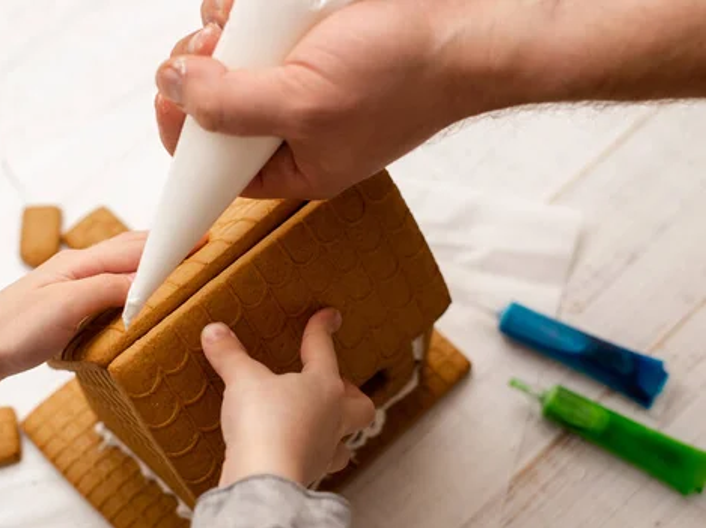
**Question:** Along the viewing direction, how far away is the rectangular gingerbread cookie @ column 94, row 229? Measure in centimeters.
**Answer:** Relative to the camera, the rectangular gingerbread cookie @ column 94, row 229 sits at a depth of 81.1 cm.

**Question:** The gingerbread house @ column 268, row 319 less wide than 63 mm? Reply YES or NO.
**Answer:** NO.

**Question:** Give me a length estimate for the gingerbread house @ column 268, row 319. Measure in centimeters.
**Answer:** Measured end to end, the gingerbread house @ column 268, row 319 is approximately 21.0 cm.

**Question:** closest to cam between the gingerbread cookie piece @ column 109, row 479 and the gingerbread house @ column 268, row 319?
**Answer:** Checking the gingerbread cookie piece @ column 109, row 479 against the gingerbread house @ column 268, row 319, the one with less depth is the gingerbread house.

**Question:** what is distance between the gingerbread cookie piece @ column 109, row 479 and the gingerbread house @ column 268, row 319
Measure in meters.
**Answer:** The distance of the gingerbread cookie piece @ column 109, row 479 from the gingerbread house @ column 268, row 319 is about 0.186 m.

